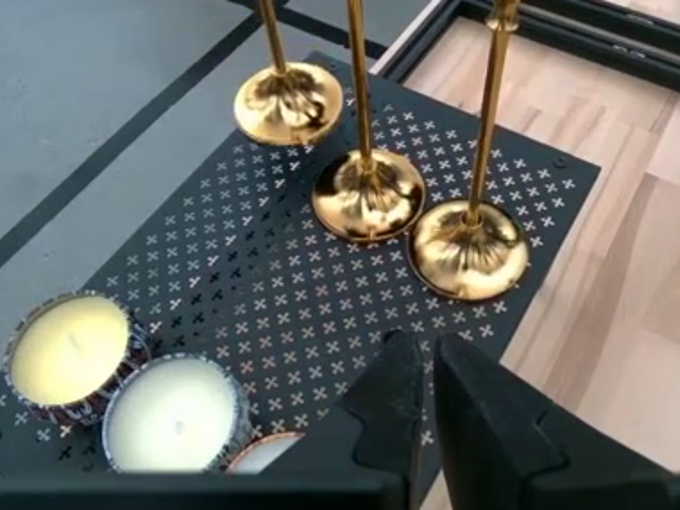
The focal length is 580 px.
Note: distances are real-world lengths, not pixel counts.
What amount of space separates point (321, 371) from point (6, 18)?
229.3 cm

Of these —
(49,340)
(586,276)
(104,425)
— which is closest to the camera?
(104,425)

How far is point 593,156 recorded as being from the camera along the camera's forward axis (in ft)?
1.734

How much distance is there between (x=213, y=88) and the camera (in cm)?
181.4

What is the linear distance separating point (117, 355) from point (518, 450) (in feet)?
0.797

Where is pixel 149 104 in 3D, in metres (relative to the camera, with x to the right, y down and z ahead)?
(-0.575, -0.455, 1.797)

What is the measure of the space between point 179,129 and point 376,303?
60.98 inches

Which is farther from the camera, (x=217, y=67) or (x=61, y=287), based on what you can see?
(x=217, y=67)

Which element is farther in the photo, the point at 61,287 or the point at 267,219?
the point at 61,287

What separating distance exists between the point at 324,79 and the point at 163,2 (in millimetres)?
1971

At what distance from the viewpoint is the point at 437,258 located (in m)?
0.315

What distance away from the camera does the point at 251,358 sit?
303 millimetres

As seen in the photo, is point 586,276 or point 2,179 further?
point 2,179

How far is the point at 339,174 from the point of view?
1.145 ft

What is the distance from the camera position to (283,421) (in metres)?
0.284

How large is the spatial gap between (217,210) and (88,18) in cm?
202.6

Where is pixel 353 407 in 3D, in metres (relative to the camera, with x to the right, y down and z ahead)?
(0.002, 0.019, 0.073)

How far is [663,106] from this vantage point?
1.818ft

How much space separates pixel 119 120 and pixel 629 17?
1.522m

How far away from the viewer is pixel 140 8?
81.12 inches

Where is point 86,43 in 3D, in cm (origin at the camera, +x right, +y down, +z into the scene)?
(-83.8, -70.1, 197.7)

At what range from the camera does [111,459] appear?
0.815ft

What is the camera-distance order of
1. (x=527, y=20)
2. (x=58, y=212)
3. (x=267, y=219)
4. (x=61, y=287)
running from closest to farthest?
1. (x=267, y=219)
2. (x=527, y=20)
3. (x=61, y=287)
4. (x=58, y=212)
